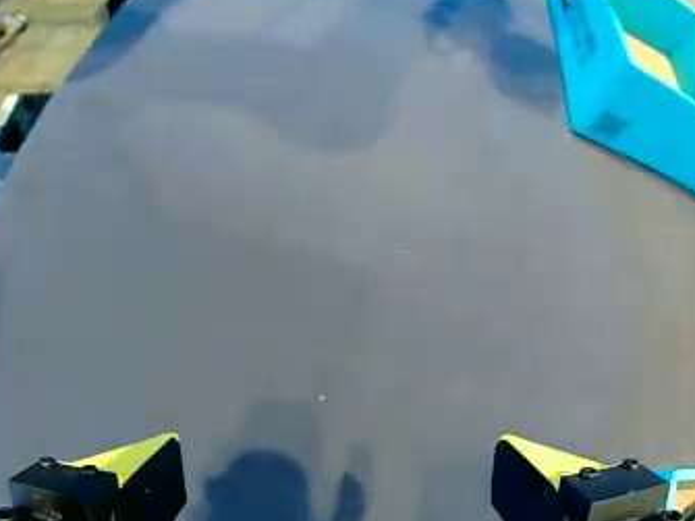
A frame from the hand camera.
Which is the more faraway one, the point at (223, 439) or the point at (61, 208)?
=> the point at (61, 208)
Would you say the point at (212, 453) or the point at (61, 28) is farther from the camera?
=> the point at (61, 28)
The point at (376, 457) is how far from the camera?
=> 33.3 centimetres
Which one is closer to the lens, the point at (179, 407) or the point at (656, 175), in this image?
=> the point at (179, 407)
Next, the distance between the point at (179, 407) and the point at (376, 457).
=> 16.8 centimetres
